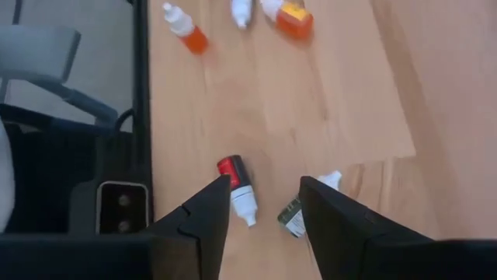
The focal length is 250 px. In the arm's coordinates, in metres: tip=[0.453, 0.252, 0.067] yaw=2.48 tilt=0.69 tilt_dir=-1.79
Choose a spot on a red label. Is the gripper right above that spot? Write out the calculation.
Red label: pixel (225, 164)
Spot straight below the gripper: (296, 193)
Gap right in the image ≈ -0.045 m
Gap up in the image ≈ 0.019 m
Image right, in the arm's axes = (cos(yaw), sin(yaw)) = (cos(2.48), sin(2.48)) = (-0.789, 0.614)
Image up, in the arm's axes = (-sin(yaw), cos(yaw)) = (-0.614, -0.789)
Move = gap right × image right + gap up × image up = -0.045 × (-0.789, 0.614) + 0.019 × (-0.614, -0.789) = (0.024, -0.043) m
New position = tip + move = (0.453, 0.252) + (0.024, -0.043) = (0.477, 0.209) m
Length of the move = √(0.024² + (-0.043)²) = 0.049 m
Lined up (within 0.02 m)? 0.049 ≥ 0.02, so no
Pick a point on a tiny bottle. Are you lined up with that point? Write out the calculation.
Tiny bottle: pixel (185, 29)
Spot straight below the gripper: (296, 193)
Gap right in the image ≈ -0.078 m
Gap up in the image ≈ 0.127 m
Image right, in the arm's axes = (cos(yaw), sin(yaw)) = (cos(2.48), sin(2.48)) = (-0.789, 0.614)
Image up, in the arm's axes = (-sin(yaw), cos(yaw)) = (-0.614, -0.789)
Move = gap right × image right + gap up × image up = -0.078 × (-0.789, 0.614) + 0.127 × (-0.614, -0.789) = (-0.016, -0.148) m
New position = tip + move = (0.453, 0.252) + (-0.016, -0.148) = (0.437, 0.104) m
Length of the move = √((-0.016)² + (-0.148)²) = 0.149 m
Lined up (within 0.02 m)? 0.149 ≥ 0.02, so no
